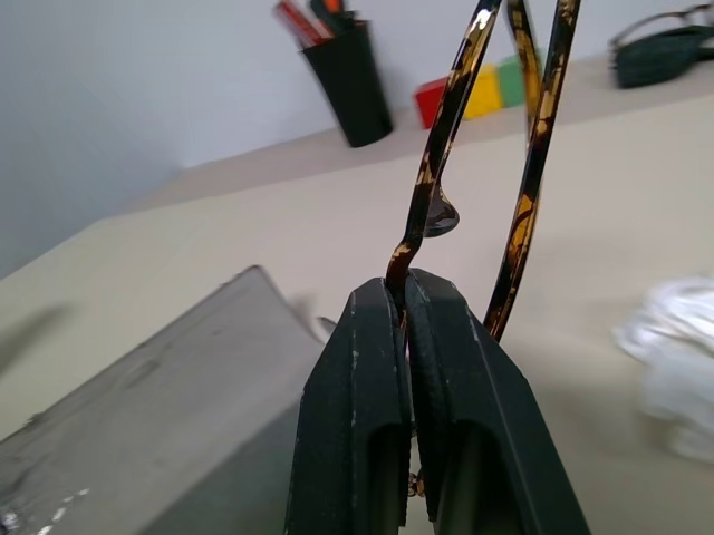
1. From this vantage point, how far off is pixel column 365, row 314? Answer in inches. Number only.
3.0
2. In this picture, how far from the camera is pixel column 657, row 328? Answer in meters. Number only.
0.143
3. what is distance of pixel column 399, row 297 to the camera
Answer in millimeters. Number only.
89
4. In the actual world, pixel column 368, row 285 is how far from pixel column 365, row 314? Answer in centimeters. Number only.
1.4
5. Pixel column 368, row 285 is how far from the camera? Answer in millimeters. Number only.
89
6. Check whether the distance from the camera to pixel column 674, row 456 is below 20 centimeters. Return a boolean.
true
